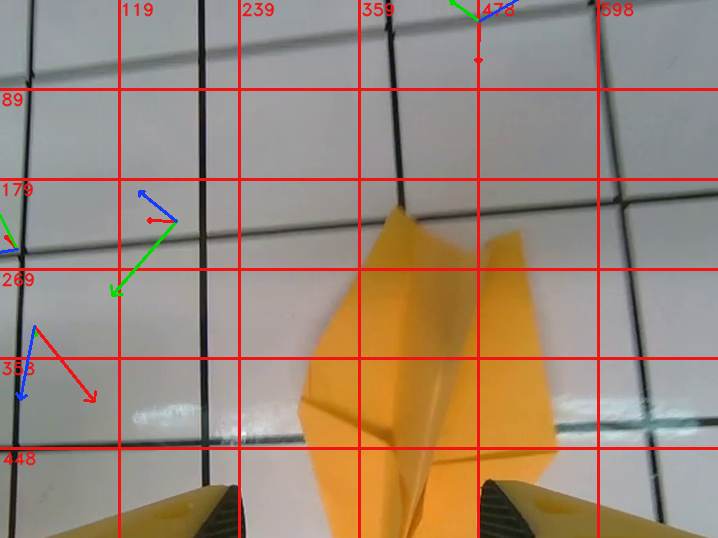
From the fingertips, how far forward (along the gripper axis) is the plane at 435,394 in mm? 116
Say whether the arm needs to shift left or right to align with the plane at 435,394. right
